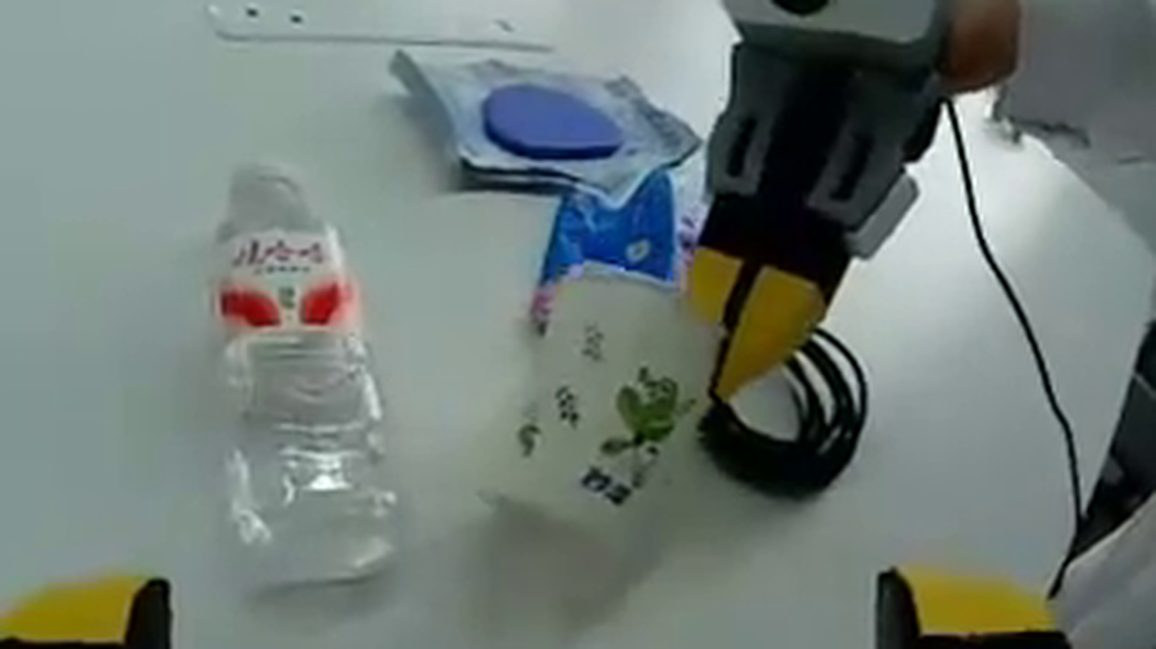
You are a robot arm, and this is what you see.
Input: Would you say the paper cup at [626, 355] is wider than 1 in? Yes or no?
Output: yes
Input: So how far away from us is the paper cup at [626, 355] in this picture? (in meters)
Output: It's roughly 0.224 m from the lens.
